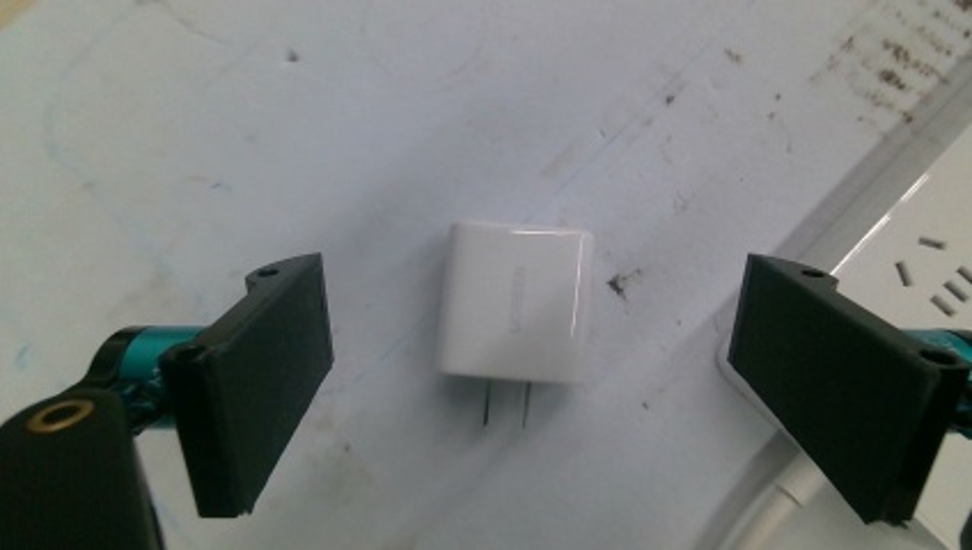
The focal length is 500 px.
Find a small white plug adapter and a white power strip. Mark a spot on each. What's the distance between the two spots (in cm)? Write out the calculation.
Small white plug adapter: at (516, 266), depth ≈ 15.3 cm
White power strip: at (902, 273), depth ≈ 14.9 cm
Gap in the image plane ≈ 11.6 cm
Depth gap = 15.3 - 14.9 = 0.4 cm
Straight-line distance = √(gap in the image plane² + depth gap²) = √(11.6² + 0.4²) = 11.6 cm
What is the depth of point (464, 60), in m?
0.19
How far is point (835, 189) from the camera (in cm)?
18.3
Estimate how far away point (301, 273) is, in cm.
9.5
